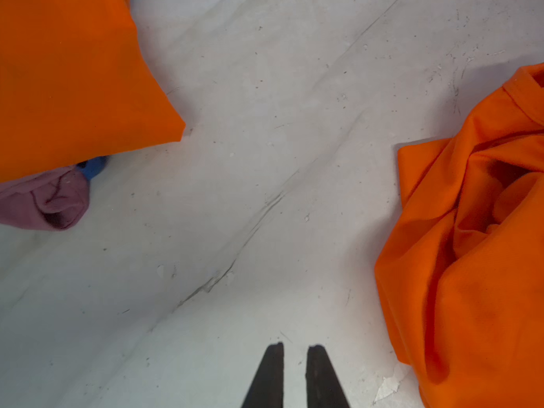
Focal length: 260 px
Aligning the TCP with the folded orange t-shirt @ <30, 80> requires a shift to the left.
The folded orange t-shirt @ <30, 80> lies ahead of the gripper tips, along the gripper axis, by 124 mm.
